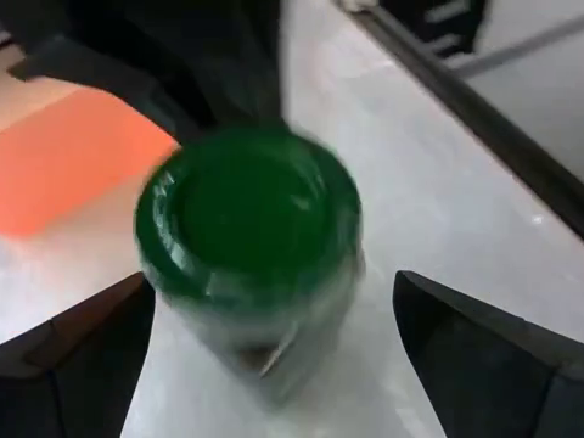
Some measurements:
Up or down in my own frame, to aim at the green-lidded jar? Answer: up
